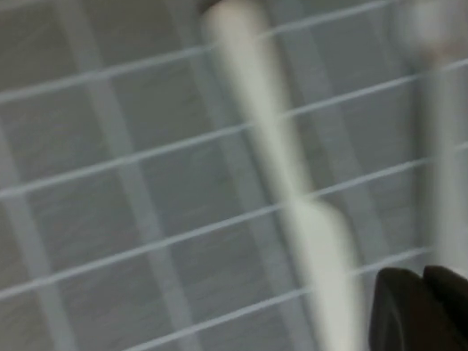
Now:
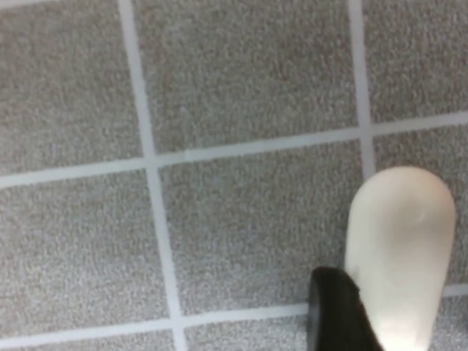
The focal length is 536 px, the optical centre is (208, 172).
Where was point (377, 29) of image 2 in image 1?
out of view
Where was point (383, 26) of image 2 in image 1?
out of view
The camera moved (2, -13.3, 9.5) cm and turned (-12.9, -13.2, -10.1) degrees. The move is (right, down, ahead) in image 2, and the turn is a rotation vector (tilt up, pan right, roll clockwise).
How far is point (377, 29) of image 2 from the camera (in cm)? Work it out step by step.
Match in image 1: out of view, so can't triangulate
Depth by eye: about 12.3 cm
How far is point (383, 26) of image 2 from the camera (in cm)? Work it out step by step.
Match in image 1: out of view, so can't triangulate
Depth by eye: about 12.3 cm
